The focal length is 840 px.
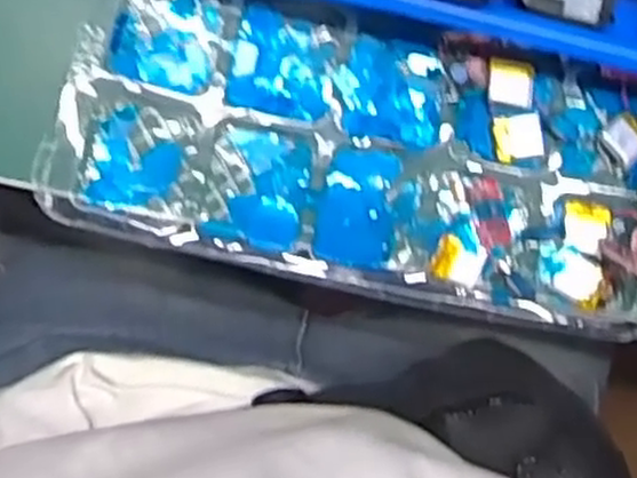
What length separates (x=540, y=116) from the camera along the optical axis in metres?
0.360

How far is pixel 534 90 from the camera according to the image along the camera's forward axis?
1.178 ft

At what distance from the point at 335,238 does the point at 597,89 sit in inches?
5.28

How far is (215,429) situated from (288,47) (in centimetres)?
17.3

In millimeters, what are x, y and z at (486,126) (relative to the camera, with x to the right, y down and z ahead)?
(73, -49, 357)

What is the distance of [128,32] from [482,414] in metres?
0.277

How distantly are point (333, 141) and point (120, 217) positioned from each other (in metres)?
0.092

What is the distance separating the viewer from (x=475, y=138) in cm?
35.9

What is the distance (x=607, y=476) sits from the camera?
46.2 cm

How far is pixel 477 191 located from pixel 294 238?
0.267ft

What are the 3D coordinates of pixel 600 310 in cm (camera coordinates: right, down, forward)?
(12.2, 3.0, 36.1)

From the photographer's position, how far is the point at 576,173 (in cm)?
36.1

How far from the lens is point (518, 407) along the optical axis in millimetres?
474

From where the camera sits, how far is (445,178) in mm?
361

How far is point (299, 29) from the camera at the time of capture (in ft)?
1.153

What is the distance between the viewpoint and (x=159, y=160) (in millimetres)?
352

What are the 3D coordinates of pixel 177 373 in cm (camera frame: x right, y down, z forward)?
(-7.9, 7.5, 49.1)
